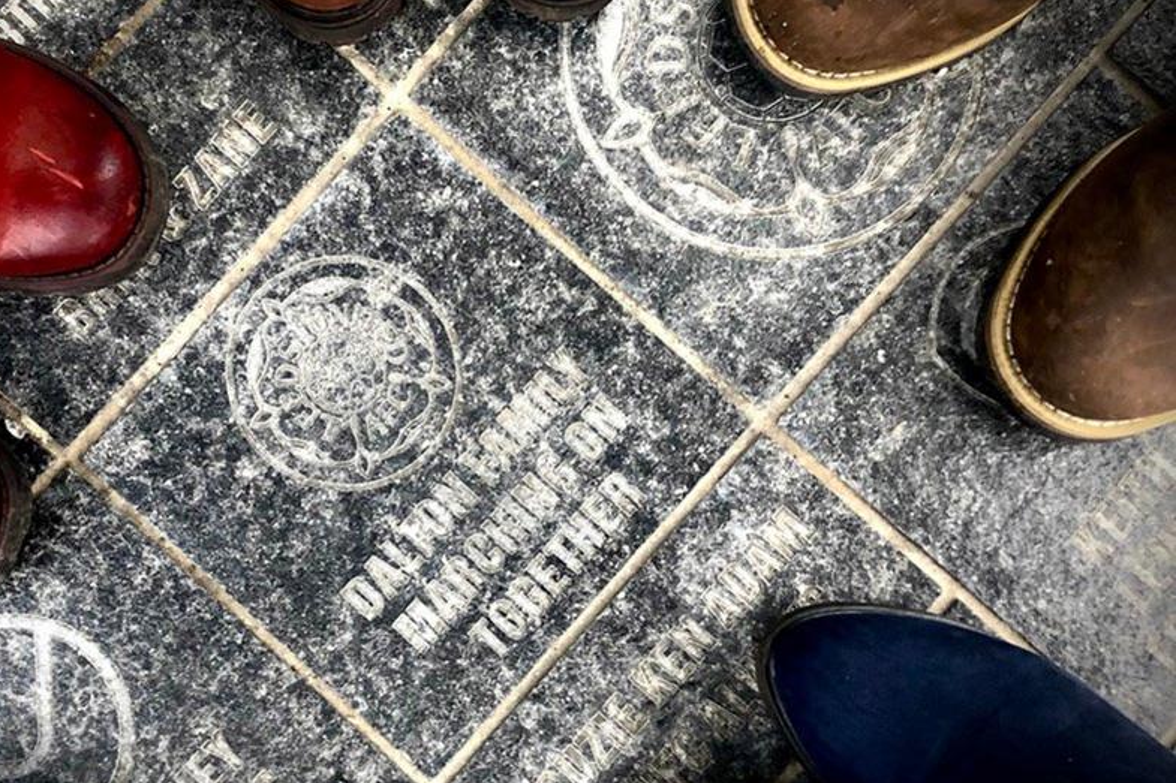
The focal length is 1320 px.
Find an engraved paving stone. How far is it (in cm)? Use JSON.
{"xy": [414, 442], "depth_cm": 57.7}
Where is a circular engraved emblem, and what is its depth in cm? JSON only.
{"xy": [727, 111], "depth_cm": 57.9}
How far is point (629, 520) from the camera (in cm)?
57.7
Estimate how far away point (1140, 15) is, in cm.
58.0
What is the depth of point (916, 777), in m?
0.544
